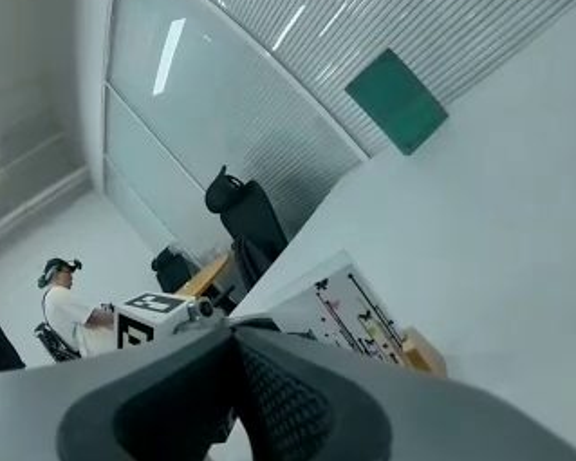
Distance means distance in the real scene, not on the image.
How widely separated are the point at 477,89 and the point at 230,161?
1.255 metres

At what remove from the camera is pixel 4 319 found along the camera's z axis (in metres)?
2.344

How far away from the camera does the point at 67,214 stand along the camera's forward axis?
3113 mm

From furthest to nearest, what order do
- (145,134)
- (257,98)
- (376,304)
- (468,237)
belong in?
(145,134)
(257,98)
(468,237)
(376,304)

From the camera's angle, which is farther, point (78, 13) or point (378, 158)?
point (78, 13)

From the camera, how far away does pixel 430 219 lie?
0.438 m

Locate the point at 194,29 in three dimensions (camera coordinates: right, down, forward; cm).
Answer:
(-42.7, -96.6, 105.3)

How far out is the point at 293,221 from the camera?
5.208 feet

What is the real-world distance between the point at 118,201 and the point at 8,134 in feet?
5.678

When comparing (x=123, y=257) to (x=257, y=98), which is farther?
(x=123, y=257)

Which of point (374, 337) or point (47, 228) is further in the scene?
point (47, 228)

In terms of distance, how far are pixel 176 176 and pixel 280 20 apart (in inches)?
57.31

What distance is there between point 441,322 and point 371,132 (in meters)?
0.891

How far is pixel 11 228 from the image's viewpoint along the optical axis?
8.624 ft

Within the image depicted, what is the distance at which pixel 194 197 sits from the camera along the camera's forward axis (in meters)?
2.027

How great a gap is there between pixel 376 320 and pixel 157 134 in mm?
1998

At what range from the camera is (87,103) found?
78.29 inches

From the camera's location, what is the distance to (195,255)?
275.7 centimetres

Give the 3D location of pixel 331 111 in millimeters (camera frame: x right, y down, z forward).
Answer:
(183, -470, 1032)

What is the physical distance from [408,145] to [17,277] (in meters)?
4.369

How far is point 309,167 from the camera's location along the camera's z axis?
50.41 inches

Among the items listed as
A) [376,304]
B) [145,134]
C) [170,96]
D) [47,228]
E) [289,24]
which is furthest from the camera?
[47,228]

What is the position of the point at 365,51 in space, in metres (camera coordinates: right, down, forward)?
(0.284, -0.597, 0.815)
